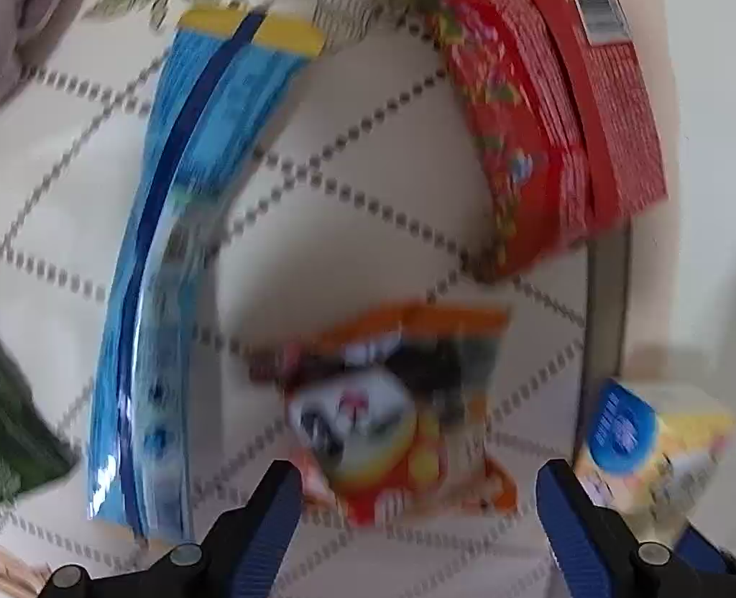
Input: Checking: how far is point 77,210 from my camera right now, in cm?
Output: 8.3 centimeters.
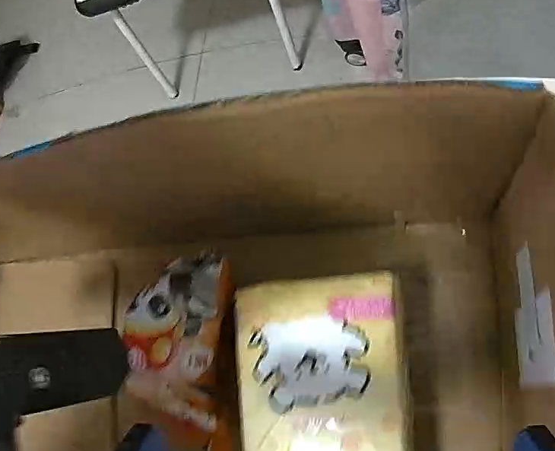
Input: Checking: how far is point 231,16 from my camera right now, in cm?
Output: 127.9 centimeters.
